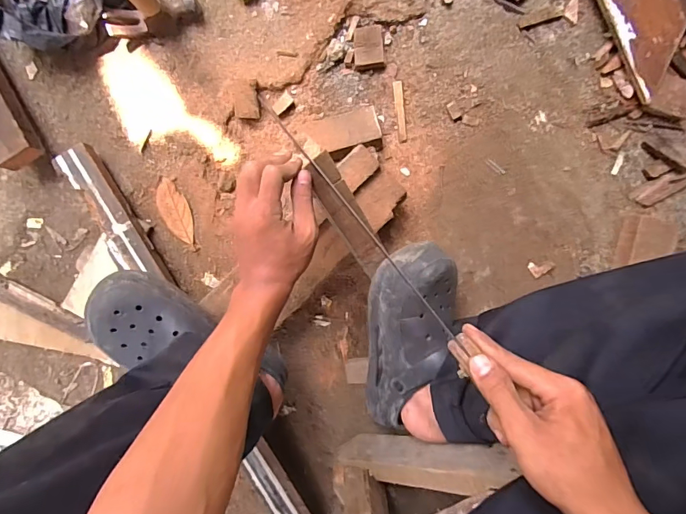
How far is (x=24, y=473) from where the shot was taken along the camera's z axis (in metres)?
0.290

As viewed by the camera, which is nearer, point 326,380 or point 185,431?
point 185,431

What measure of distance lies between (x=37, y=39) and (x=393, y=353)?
2.054 ft

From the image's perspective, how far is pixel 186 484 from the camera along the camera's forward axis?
0.262 metres

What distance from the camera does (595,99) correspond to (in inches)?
24.70

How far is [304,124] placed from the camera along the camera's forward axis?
2.050 feet

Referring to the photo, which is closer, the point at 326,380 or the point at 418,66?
the point at 418,66

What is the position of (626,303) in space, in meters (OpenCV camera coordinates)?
(0.255, 0.041, 0.413)

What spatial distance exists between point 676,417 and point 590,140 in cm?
43.1

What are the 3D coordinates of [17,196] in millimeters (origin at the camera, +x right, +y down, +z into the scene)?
(-508, -94, 622)

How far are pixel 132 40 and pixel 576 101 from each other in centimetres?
65.4

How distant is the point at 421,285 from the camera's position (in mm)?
506

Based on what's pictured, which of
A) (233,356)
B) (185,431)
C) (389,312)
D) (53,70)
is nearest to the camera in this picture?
(185,431)

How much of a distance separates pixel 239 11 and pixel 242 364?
52.2cm

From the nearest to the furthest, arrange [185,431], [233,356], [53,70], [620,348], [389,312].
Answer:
1. [185,431]
2. [233,356]
3. [620,348]
4. [389,312]
5. [53,70]

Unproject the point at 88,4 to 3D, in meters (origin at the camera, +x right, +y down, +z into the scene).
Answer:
(-0.339, -0.335, 0.523)

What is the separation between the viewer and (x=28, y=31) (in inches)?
20.13

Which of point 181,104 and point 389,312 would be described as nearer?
point 389,312

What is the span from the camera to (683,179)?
635mm

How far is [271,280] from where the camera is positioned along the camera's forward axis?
1.295 feet

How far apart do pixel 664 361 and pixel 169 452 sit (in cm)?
37.2

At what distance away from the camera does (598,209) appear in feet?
2.118

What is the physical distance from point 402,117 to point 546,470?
0.485 metres
